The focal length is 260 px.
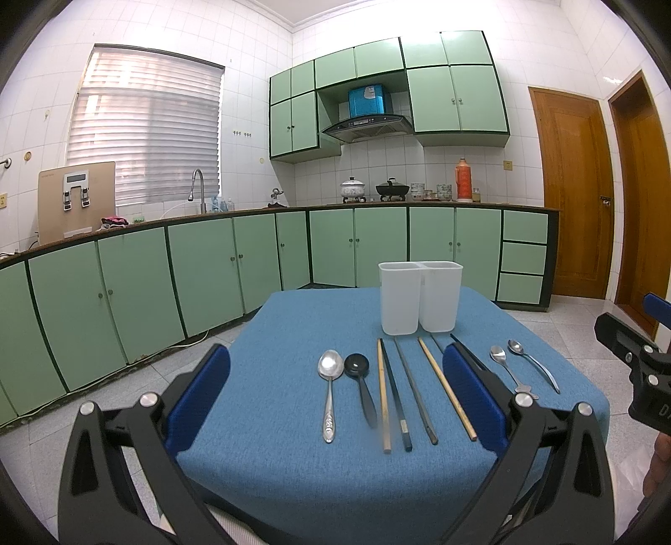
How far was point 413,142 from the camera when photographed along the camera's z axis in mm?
2213

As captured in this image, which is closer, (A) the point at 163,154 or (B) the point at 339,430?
(B) the point at 339,430

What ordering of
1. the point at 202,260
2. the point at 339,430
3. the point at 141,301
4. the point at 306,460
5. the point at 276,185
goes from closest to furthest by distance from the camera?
the point at 306,460 < the point at 339,430 < the point at 141,301 < the point at 202,260 < the point at 276,185

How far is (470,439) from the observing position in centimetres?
20.1

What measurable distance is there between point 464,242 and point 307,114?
6.258ft

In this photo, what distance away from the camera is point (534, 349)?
335 millimetres

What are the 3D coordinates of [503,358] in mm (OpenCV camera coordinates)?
(262, 129, 331)

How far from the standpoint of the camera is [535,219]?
4.643 ft

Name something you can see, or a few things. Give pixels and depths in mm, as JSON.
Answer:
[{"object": "black spoon", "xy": [361, 384], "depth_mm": 317}, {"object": "steel spoon", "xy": [329, 390], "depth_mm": 309}, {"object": "white two-compartment holder", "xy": [420, 298], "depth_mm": 446}, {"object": "blue-clothed table", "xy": [294, 336], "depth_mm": 467}]

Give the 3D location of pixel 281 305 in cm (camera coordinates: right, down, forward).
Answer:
(-14.0, 7.2, 62.4)

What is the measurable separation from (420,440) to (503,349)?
0.246m

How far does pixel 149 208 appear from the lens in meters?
1.489

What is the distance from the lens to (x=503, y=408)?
6.3 centimetres

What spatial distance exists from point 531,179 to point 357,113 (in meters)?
1.748

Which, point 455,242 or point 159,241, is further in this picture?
point 455,242

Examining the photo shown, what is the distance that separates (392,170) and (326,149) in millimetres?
699

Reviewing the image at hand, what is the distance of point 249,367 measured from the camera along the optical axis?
14.30 inches

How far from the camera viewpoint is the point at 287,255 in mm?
2168
